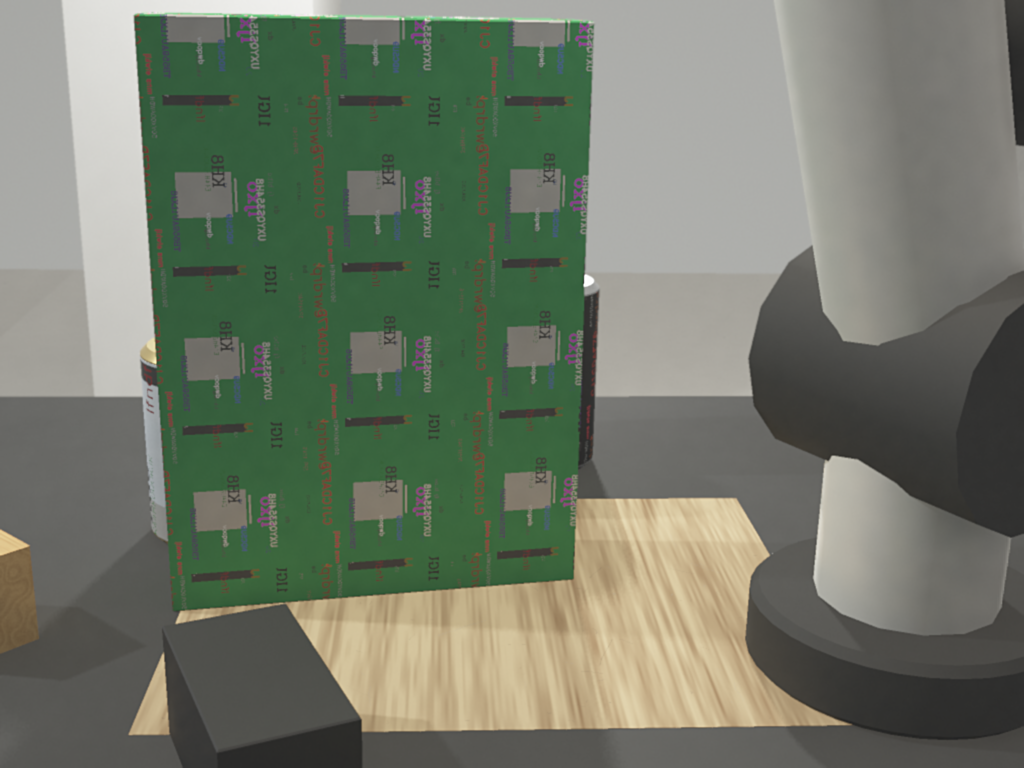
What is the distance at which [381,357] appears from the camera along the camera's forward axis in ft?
1.987

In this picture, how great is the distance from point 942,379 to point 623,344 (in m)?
3.671

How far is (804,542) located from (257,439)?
0.275 m

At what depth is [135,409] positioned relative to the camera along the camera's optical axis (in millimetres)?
921

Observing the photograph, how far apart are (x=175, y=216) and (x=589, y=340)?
30.7 centimetres

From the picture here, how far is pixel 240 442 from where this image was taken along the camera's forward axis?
603mm

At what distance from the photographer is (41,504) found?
0.748 m

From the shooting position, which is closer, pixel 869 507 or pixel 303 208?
pixel 869 507

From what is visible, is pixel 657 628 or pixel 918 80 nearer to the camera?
pixel 918 80

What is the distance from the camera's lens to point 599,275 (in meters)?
5.177

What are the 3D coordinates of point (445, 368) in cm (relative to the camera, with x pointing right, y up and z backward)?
(-3.2, 0.8, -61.4)

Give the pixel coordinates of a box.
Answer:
(365, 299)

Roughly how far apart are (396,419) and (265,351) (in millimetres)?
72

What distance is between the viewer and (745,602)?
643 mm

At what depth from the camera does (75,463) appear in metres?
0.814

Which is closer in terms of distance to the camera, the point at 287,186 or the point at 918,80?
the point at 918,80

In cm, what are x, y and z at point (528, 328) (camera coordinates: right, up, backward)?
(0.8, 2.7, -61.7)

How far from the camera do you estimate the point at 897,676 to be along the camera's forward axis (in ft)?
1.694
